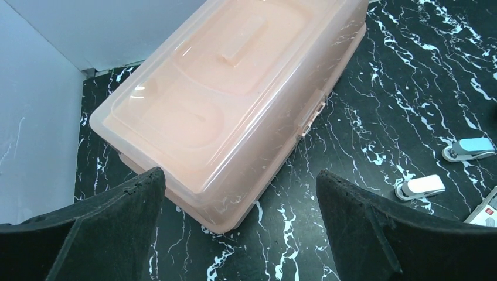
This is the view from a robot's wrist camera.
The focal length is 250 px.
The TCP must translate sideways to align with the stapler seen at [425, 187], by 0.28 m to the right.
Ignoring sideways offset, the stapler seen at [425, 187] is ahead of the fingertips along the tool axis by 0.11 m.
